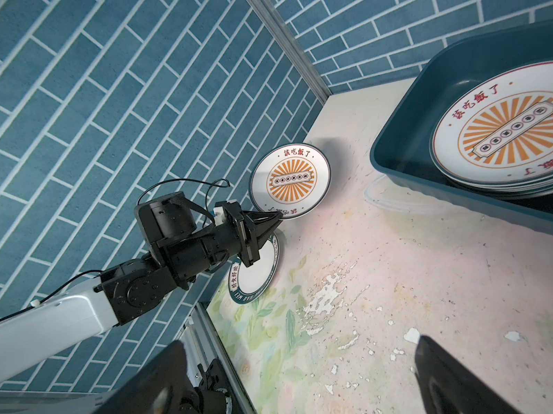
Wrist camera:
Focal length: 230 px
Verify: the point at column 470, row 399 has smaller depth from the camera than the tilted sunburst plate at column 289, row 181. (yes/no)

yes

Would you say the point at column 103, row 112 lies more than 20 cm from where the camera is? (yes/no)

yes

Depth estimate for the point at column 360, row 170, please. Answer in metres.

0.492 m

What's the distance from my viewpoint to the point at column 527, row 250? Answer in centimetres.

24.4 cm

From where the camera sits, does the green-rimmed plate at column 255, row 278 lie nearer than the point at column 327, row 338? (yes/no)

no

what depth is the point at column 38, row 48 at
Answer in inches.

18.4 in

